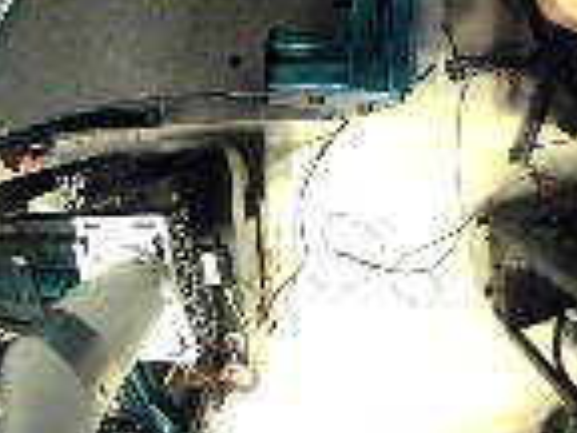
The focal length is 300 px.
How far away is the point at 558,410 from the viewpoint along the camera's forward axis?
1.307 metres

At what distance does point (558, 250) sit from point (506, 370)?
1.156 m

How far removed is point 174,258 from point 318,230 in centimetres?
76.4

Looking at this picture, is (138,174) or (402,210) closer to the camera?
(138,174)

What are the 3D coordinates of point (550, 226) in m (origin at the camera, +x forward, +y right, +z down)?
(0.756, 0.863, 0.024)

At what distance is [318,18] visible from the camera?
0.199m

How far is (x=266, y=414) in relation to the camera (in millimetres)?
1379

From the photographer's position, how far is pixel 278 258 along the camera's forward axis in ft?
3.691

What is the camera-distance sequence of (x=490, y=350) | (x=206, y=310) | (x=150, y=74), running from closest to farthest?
(x=150, y=74)
(x=206, y=310)
(x=490, y=350)

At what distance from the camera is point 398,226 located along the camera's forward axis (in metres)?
1.045

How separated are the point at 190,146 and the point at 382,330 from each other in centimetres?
99.6

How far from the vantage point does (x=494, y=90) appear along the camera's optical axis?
33.87 inches

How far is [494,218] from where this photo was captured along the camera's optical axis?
0.836 m

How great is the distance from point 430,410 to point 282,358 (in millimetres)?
867

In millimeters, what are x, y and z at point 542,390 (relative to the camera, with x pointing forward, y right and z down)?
(1244, 1495, 1134)

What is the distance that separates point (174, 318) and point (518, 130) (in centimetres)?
118.6

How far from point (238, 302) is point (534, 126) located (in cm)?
107.2

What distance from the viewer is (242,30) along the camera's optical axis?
0.684ft

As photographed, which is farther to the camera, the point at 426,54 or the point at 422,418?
the point at 422,418

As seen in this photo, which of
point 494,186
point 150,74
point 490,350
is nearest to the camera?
point 150,74

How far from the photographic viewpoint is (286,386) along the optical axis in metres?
1.316

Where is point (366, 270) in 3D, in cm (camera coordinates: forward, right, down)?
(110.2, 28.4, 20.3)

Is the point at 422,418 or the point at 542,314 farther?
the point at 422,418
